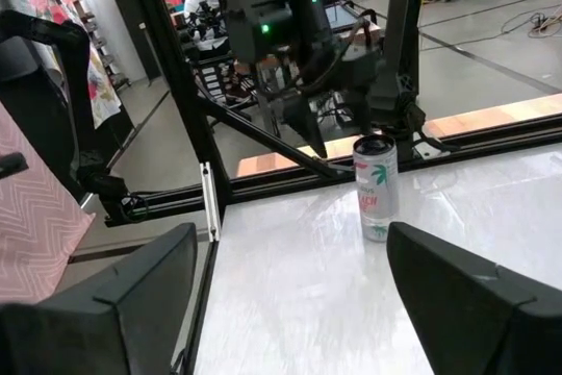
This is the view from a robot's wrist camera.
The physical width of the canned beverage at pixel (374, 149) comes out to 0.055 metres.
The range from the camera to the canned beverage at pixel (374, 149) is 0.451 metres.
